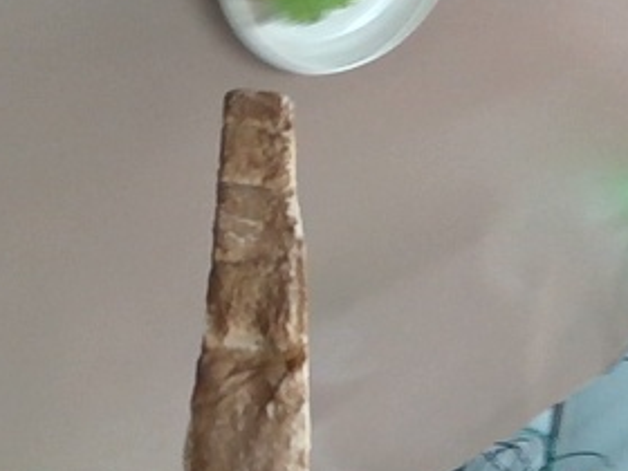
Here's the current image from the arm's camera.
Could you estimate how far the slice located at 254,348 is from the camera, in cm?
It's about 14 cm away.

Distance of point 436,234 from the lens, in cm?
Looks like 82 cm.

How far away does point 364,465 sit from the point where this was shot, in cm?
The camera is 93 cm from point 364,465.

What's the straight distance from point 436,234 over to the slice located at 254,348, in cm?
My estimate is 69 cm.

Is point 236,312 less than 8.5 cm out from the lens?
No.

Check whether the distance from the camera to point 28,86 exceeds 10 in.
Yes.

